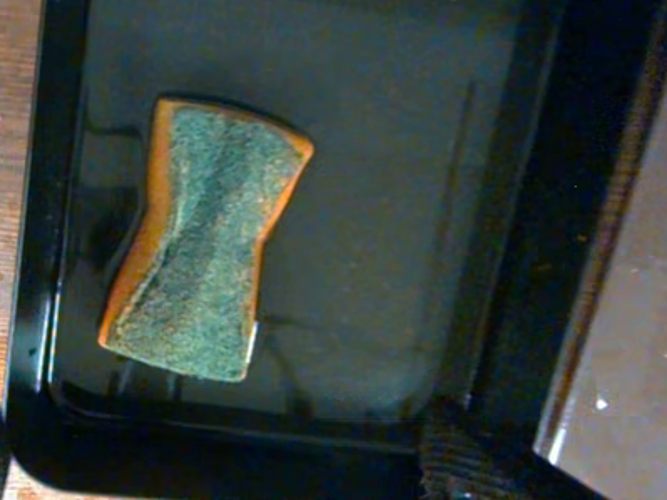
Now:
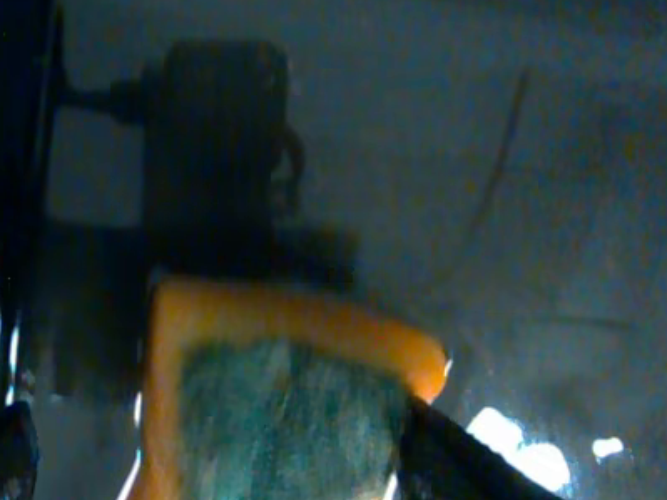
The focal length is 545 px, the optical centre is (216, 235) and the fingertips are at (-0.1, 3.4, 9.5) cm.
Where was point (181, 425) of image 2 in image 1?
[168, 150]
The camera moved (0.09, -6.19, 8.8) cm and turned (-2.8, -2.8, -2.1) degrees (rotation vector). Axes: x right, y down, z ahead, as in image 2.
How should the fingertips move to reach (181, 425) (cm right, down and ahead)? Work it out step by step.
Match in image 1: (168, 150)
Lens distortion: small
Without the rotation = (168, 150) rotated by (2.8, 2.8, 2.1) degrees = (198, 122)
Shift in y = 122 − 425 = -303 px
Pixels from centre = 122 − 235 = -113 px
Depth = (focal length × move down − pixels from centre × move ahead) / shift = (545 × (-6.19) − (-113) × 8.8) / (-303) = (-3373.55 − (-994.4)) / (-303) = -2379.15 / (-303) = 7.9 cm
Right of the camera = (x − centre x) × depth / focal length = (181 − 216) × 7.9 / 545 = -0.5 cm
Down from the camera = (y − centre y) × depth / focal length = (425 − 235) × 7.9 / 545 = 2.8 cm
From the fingertips = (right, down, depth) − fingertips = (-0.5, 2.8, 7.9) − (-0.1, 3.4, 9.5) = (-0.4, -0.6, -1.6) cm
Between the fingers? maybe
